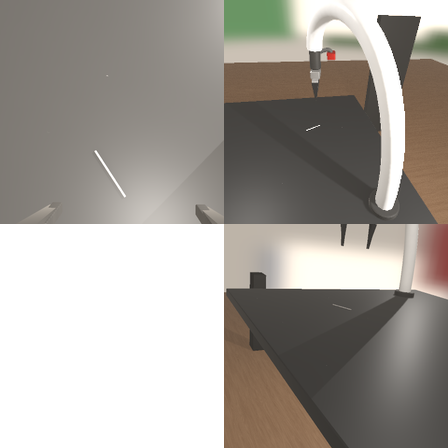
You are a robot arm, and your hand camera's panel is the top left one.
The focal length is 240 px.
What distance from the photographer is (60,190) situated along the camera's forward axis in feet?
1.168

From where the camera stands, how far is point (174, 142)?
1.121 feet

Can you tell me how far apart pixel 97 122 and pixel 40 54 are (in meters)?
0.132

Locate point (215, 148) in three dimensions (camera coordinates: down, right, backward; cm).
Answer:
(5.4, 14.9, -33.6)

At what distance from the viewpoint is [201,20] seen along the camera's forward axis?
0.342m

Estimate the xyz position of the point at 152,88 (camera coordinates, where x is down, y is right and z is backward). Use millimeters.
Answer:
(-34, 59, -347)

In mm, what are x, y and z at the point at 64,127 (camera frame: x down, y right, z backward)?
(22, -69, -358)

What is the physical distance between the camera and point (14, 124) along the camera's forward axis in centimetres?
36.5

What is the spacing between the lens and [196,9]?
1.126ft

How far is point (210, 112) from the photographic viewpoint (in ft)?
1.109

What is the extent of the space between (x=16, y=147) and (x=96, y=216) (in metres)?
0.156

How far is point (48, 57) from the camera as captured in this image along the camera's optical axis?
1.190ft

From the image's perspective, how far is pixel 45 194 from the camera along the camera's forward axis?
1.175ft

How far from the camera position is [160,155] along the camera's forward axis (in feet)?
1.127
